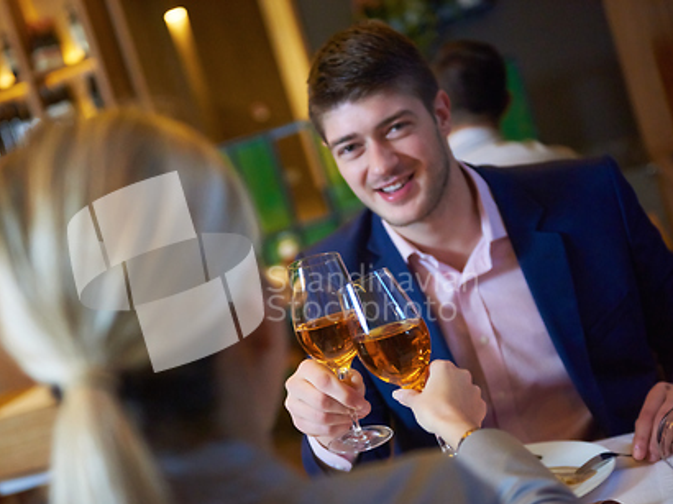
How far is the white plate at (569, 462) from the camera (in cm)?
85.9
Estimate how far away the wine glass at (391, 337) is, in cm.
82.8
